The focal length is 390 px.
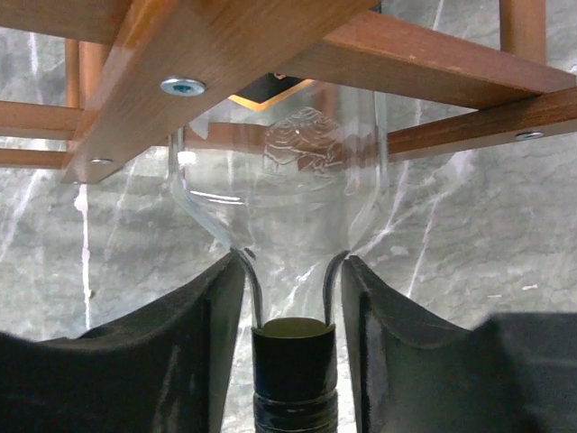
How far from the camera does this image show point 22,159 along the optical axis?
0.221m

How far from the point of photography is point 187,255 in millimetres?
242

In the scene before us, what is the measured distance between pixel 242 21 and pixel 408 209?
173 mm

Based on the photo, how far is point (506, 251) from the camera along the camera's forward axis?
0.194 metres

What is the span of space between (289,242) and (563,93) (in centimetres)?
8.5

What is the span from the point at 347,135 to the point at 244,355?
0.557 ft

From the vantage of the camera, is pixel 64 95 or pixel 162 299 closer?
pixel 162 299

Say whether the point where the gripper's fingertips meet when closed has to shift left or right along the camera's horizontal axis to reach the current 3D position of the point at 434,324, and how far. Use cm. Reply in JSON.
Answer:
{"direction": "right", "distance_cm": 2.7}

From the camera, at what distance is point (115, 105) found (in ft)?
0.272

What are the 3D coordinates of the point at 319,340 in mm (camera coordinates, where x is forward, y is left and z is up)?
(125, -10, -40)

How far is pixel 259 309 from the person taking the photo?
0.425 ft

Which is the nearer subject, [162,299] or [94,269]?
[162,299]

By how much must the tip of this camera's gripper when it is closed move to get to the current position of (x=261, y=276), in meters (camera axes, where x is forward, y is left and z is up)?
(-0.026, 0.010, -0.001)

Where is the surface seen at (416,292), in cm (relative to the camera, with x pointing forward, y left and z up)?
(20.6, -6.8, -4.1)

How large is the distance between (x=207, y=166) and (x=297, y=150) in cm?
2.6

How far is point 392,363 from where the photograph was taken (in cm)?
6.4

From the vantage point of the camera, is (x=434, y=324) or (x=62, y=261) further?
(x=62, y=261)

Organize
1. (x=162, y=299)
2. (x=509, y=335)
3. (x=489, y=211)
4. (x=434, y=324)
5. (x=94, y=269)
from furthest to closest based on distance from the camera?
(x=94, y=269)
(x=489, y=211)
(x=162, y=299)
(x=434, y=324)
(x=509, y=335)

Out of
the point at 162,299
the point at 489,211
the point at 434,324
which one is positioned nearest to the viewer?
the point at 434,324

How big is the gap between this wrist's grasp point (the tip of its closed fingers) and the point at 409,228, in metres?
0.086

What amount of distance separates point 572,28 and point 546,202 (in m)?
0.087

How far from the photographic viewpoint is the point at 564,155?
186 mm

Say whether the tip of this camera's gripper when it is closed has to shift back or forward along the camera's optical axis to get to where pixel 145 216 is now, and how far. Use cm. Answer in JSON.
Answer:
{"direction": "forward", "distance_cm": 10.0}

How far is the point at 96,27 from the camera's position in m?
0.066

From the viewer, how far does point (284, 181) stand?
0.111m

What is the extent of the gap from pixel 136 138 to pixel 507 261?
0.591 feet

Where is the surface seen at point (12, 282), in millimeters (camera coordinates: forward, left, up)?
(278, 190, -46)
